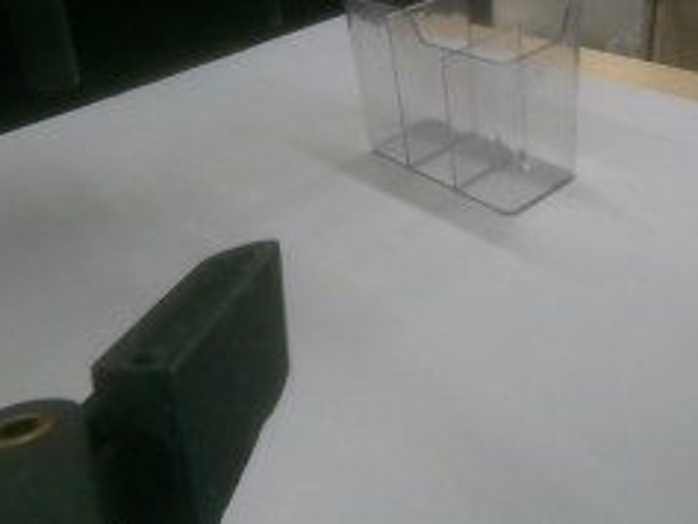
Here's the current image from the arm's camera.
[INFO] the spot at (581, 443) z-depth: 22.2 cm.
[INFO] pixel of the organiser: (466, 89)
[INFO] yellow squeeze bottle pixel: Can't see any yellow squeeze bottle.
